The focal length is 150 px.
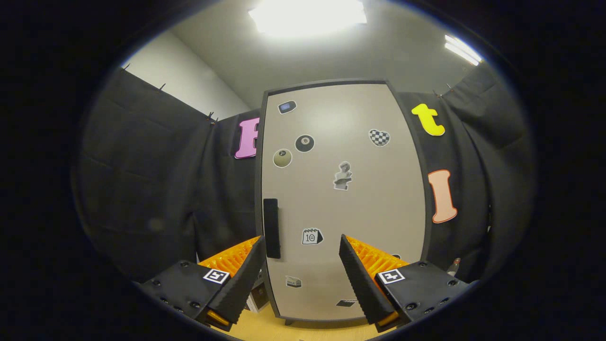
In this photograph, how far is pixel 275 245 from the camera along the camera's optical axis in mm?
290

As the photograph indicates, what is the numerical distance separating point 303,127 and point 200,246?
967 mm

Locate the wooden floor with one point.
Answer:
(265,329)

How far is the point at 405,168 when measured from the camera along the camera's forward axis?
28.2cm

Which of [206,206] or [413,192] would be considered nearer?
[413,192]

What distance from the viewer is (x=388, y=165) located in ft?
0.960

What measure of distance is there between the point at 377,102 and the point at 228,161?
34.09 inches

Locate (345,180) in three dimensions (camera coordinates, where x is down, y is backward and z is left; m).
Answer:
(0.009, -0.306, -0.077)

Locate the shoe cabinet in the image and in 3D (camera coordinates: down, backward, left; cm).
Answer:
[343, 203], at (6.1, -29.8, -7.2)

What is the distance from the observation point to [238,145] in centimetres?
89.3

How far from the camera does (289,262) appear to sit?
0.955 feet

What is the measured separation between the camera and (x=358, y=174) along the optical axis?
0.995 ft

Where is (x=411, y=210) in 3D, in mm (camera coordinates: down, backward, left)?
(81, -262, -215)

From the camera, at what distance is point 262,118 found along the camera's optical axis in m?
0.384

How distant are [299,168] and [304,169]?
1.2cm

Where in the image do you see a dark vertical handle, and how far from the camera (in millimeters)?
(271, 228), 301 millimeters

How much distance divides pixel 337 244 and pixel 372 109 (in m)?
0.360

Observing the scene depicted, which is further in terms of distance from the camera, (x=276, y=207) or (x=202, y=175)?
(x=202, y=175)

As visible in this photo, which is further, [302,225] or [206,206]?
[206,206]

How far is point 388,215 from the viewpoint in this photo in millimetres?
272
